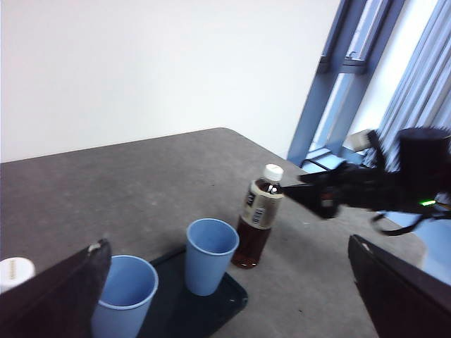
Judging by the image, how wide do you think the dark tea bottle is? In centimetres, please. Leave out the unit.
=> 6.0
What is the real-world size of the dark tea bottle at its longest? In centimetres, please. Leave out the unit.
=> 21.6
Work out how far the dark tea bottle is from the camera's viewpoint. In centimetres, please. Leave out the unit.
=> 58.1
